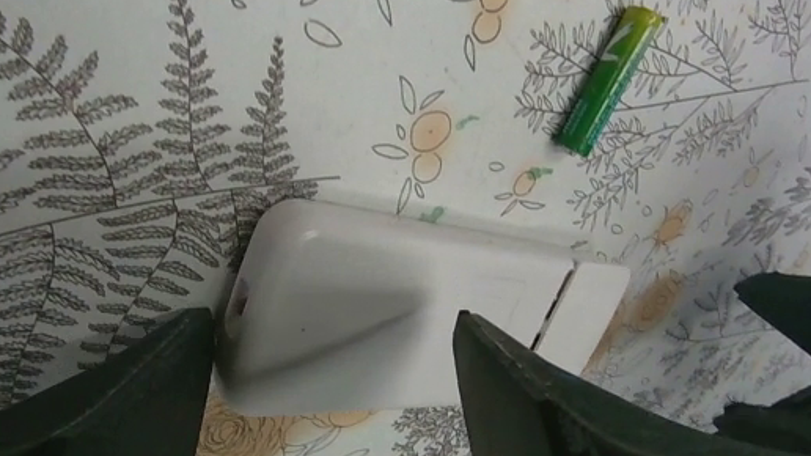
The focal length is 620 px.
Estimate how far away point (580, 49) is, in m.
0.173
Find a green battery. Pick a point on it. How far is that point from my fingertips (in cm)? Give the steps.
Where the fingertips would meet: pixel (332, 324), depth ≈ 14.9 cm
Green battery: pixel (610, 77), depth ≈ 17.2 cm
Ahead = object depth − fingertip depth = 17.2 − 14.9 = 2.3 cm
Right of the fingertips ≈ 7.8 cm
Down from the fingertips ≈ -6.6 cm
Distance = √(ahead² + right² + down²) = √(2.3² + 7.8² + (-6.6)²) = 10.5 cm
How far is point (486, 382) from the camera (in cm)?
11.6
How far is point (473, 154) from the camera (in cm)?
17.0
